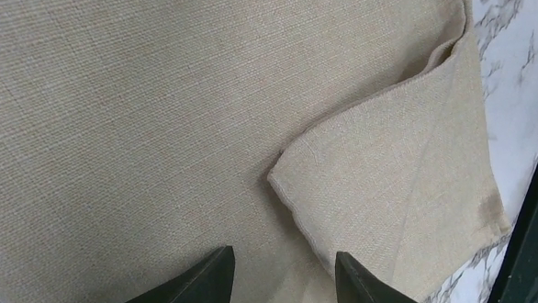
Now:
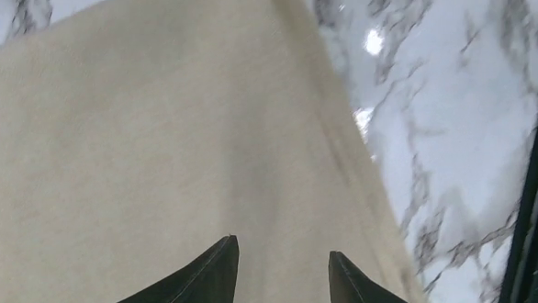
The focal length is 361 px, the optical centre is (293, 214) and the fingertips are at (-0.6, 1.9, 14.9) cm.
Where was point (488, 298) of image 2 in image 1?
[483, 297]
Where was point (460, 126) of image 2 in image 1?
[505, 136]
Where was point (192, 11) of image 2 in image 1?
out of view
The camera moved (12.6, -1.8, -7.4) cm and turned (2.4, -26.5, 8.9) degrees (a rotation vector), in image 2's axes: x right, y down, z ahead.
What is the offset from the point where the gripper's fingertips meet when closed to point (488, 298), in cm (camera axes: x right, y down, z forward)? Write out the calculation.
Match in image 1: (483, 297)
Lens distortion: small
Without the rotation = (483, 297) rotated by (-2.4, 26.5, -8.9) degrees = (822, 297)
Shift in x = 822 − 488 = 334 px
Pixels from centre = 822 − 293 = 529 px
Depth = (focal length × move right − pixels from centre × move ahead) / shift = (361 × 12.6 − 529 × (-7.4)) / 334 = (4548.6 − (-3914.6)) / 334 = 8463.2 / 334 = 25.3 cm
Right of the camera ≈ 13.9 cm
Down from the camera ≈ 6.0 cm
From the fingertips = (right, down, depth) − fingertips = (13.9, 6.0, 25.3) − (-0.6, 1.9, 14.9) = (14.5, 4.1, 10.4) cm
Between the fingers? no
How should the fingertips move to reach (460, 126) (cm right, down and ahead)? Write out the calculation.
Match in image 1: (505, 136)
Lens distortion: small
Without the rotation = (505, 136) rotated by (-2.4, 26.5, -8.9) degrees = (812, 47)
Shift in x = 812 − 460 = 352 px
Pixels from centre = 812 − 293 = 519 px
Depth = (focal length × move right − pixels from centre × move ahead) / shift = (361 × 12.6 − 519 × (-7.4)) / 352 = (4548.6 − (-3840.6)) / 352 = 8389.2 / 352 = 23.8 cm
Right of the camera = (x − centre x) × depth / focal length = (460 − 293) × 23.8 / 361 = 11.0 cm
Down from the camera = (y − centre y) × depth / focal length = (126 − 214) × 23.8 / 361 = -5.8 cm
From the fingertips = (right, down, depth) − fingertips = (11.0, -5.8, 23.8) − (-0.6, 1.9, 14.9) = (11.6, -7.7, 8.9) cm
Between the fingers? no
